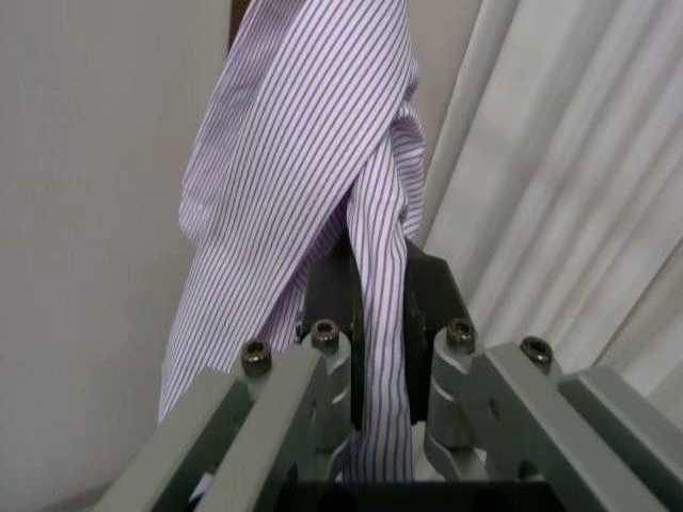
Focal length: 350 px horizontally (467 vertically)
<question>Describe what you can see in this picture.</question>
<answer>A gripper with grey metal linkages and black fingers reaches up from the bottom of the view, with a piece of white and purple striped cloth between its fingers. Behind it are a plain pale surface on the left and white draped fabric, like a curtain, on the right.</answer>
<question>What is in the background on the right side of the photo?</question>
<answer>White draped fabric, like a curtain</answer>
<question>depth from camera for the shirt near (294, 160)
[mm]</question>
<answer>about 129 mm</answer>
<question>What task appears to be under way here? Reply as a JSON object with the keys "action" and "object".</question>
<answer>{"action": "gripping or handling", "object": "striped cloth"}</answer>
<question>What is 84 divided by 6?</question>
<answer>14</answer>
